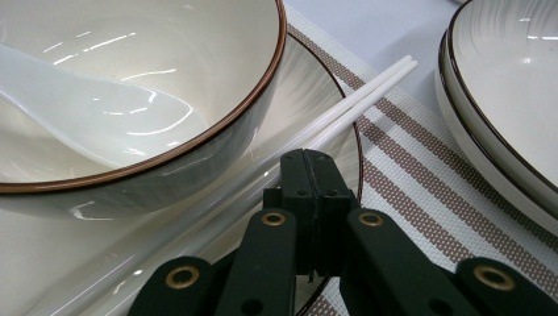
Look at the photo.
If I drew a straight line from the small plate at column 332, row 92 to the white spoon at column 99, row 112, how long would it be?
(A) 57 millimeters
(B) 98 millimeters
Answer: B
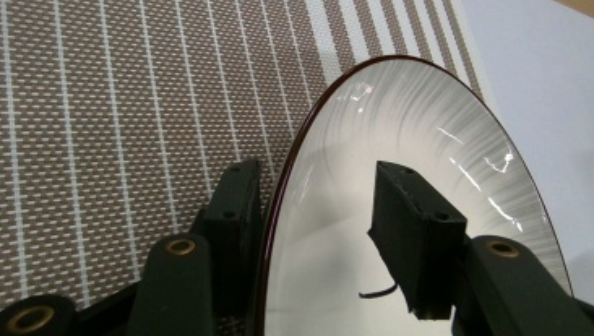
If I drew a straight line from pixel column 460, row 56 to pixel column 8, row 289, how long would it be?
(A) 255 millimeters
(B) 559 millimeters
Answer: A
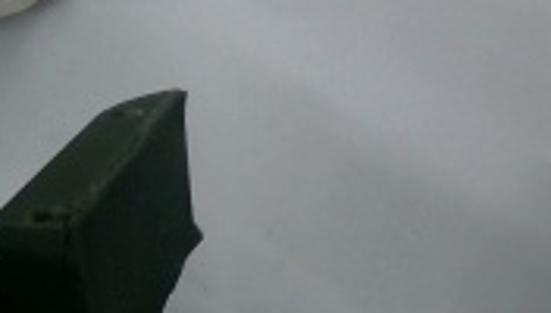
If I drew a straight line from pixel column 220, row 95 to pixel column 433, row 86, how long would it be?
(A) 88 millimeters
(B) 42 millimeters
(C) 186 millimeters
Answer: B
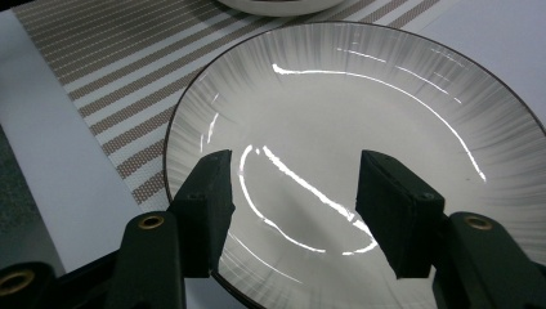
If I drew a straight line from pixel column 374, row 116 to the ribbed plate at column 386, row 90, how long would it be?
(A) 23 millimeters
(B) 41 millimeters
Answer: A
